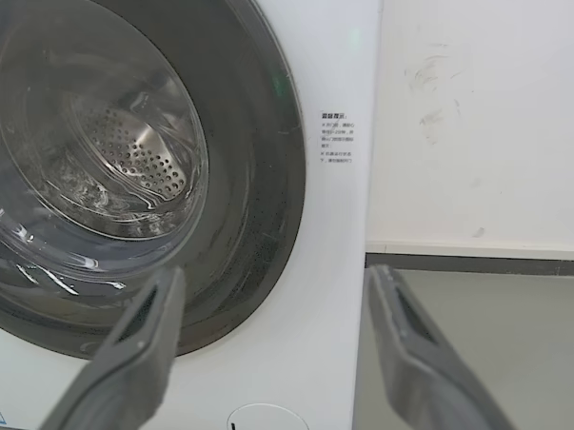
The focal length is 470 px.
The surface at (361,142) and the surface at (415,13) sit about 61.3 centimeters from each other.
Between the surface at (415,13) and the surface at (11,308), the one that comes first in depth is the surface at (11,308).
Between the surface at (338,33) and the surface at (21,289), the distance is 45.0 centimeters.
